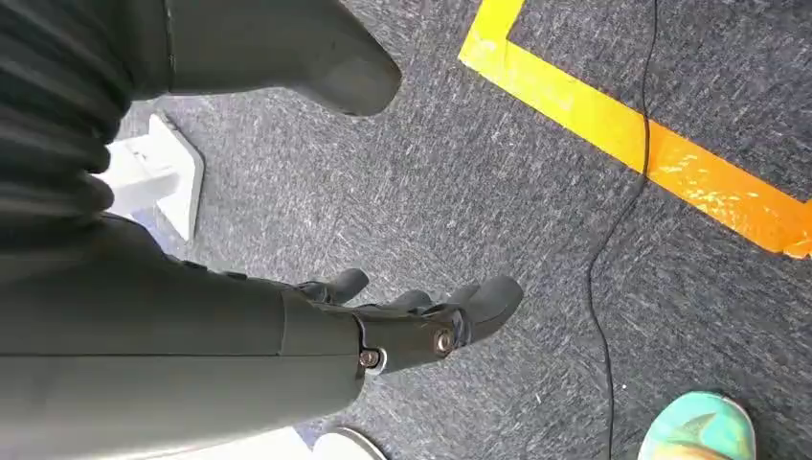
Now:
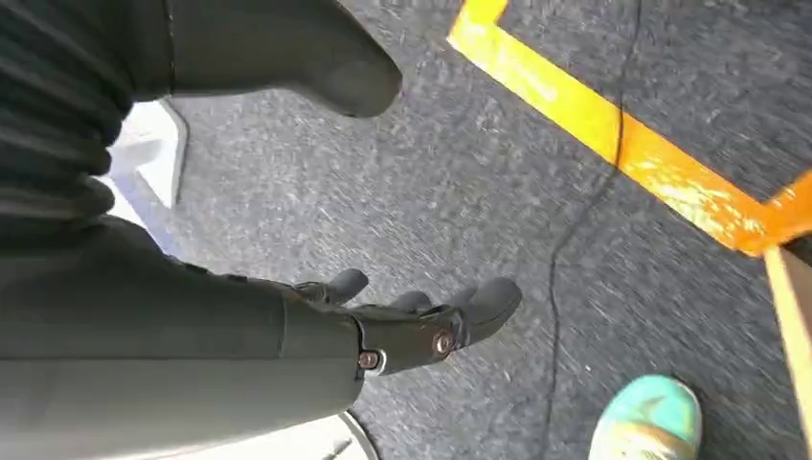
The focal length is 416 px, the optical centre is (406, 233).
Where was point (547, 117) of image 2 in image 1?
[564, 127]
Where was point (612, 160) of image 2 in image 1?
[636, 167]
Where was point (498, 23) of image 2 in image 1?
[509, 38]
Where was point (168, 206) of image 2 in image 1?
[186, 239]
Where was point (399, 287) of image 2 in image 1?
hidden
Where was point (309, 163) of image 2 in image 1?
[325, 188]
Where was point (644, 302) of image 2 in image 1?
[681, 313]
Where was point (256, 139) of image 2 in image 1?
[271, 167]
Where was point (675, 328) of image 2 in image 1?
[718, 340]
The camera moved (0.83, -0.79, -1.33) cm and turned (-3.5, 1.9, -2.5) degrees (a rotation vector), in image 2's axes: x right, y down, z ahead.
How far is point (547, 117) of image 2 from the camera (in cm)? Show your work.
Match in image 1: (564, 127)
Lens distortion: small
With the camera's turn undone = (564, 127) rotated by (3.5, -1.9, 2.5) degrees = (556, 108)
Shift in x = 556 - 547 = 9 px, too small to triangulate
Depth by eye: about 57.4 cm
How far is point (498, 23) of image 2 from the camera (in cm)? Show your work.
Match in image 1: (509, 38)
Lens distortion: small
With the camera's turn undone = (509, 38) rotated by (3.5, -1.9, 2.5) degrees = (507, 12)
Shift in y = 12 - 23 = -11 px
Pixels from centre = 12 - 233 = -221 px
Depth = (focal length * move down - pixels from centre * move ahead) / shift = (416 * (-0.79) - (-221) * (-1.33)) / (-11) = (-328.64 - 293.93) / (-11) = -622.57 / (-11) = 56.6 cm
